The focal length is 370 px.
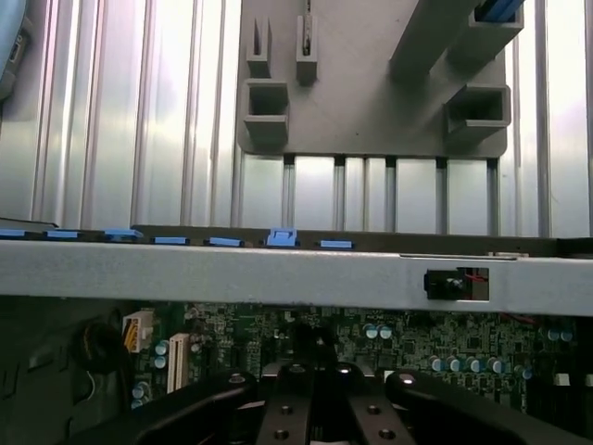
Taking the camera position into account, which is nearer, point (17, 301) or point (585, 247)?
point (17, 301)

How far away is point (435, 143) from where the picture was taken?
0.924ft

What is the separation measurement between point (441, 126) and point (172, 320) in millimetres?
248

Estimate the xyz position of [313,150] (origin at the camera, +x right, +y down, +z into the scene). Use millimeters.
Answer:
(14, -59, 282)

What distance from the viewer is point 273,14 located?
28.9 cm

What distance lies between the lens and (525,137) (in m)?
0.286

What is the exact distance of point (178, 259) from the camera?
112 mm

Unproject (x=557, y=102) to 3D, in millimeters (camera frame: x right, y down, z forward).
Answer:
(209, -99, 288)

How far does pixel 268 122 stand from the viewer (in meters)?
0.249

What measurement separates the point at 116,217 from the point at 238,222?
0.316ft

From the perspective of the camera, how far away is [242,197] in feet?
0.935

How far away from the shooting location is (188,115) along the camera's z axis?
0.953ft

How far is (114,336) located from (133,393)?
2.15 inches

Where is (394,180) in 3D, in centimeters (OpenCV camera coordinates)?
(7.7, -3.7, 28.7)

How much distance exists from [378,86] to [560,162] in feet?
0.508

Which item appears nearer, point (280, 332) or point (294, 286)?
point (294, 286)

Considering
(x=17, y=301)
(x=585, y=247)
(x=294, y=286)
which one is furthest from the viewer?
(x=585, y=247)

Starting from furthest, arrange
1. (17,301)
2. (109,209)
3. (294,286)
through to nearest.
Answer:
1. (109,209)
2. (17,301)
3. (294,286)

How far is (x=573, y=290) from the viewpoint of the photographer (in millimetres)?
109

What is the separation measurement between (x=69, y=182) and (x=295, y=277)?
0.257 metres

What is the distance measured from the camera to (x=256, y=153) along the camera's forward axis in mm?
285

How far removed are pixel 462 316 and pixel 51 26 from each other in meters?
0.394

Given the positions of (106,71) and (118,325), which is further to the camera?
(106,71)
